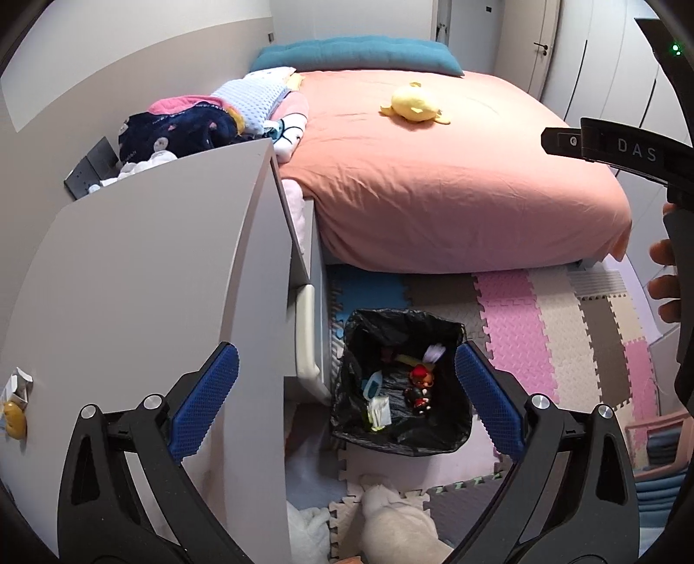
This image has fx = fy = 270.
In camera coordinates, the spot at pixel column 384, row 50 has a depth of 1243 mm.
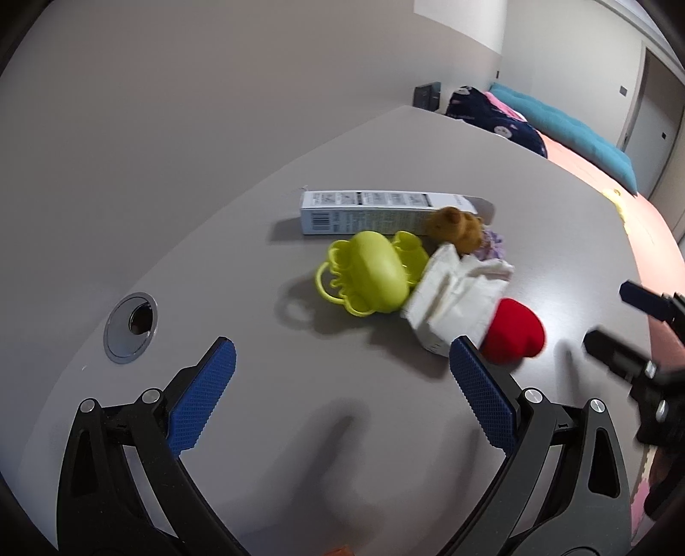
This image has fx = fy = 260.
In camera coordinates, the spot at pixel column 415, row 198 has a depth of 207 mm.
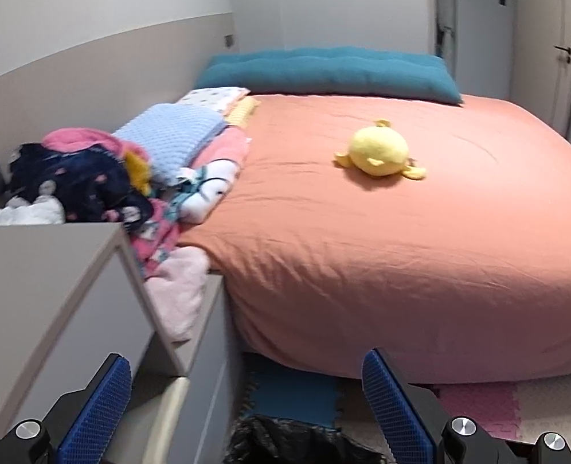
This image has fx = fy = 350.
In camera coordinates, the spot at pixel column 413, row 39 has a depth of 2381 mm.
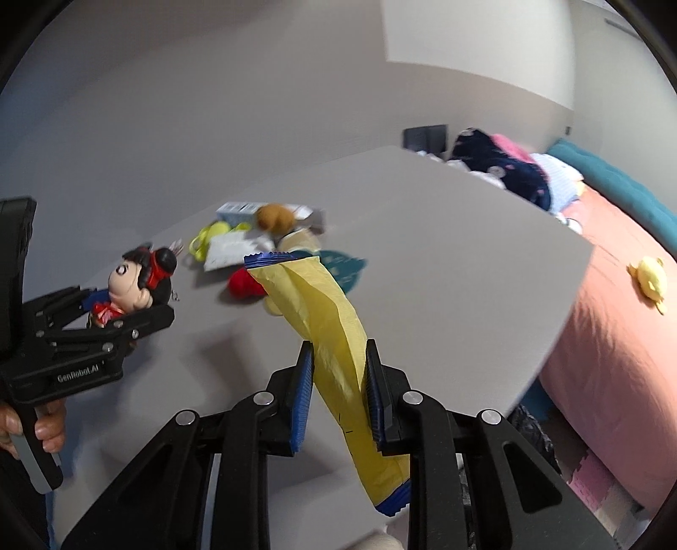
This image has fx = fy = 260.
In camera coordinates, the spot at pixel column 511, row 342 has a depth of 183 mm.
